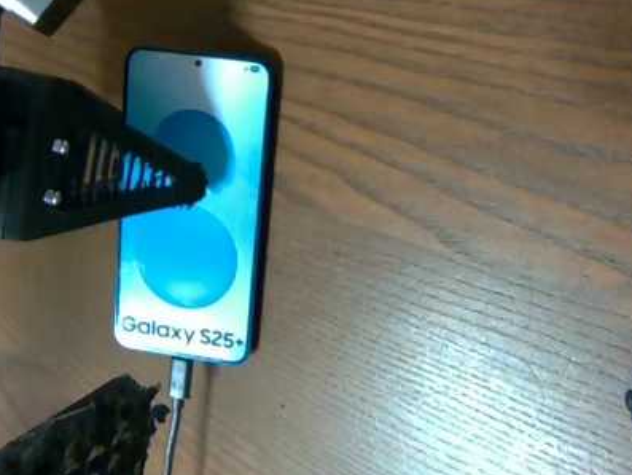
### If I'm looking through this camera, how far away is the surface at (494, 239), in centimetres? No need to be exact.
20 centimetres

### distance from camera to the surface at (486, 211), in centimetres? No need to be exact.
20 centimetres

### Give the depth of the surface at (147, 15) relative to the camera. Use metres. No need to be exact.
0.30 metres

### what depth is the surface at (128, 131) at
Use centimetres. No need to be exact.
23 centimetres

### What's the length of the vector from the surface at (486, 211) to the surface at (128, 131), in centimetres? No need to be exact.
16 centimetres

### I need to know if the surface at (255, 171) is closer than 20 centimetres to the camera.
no

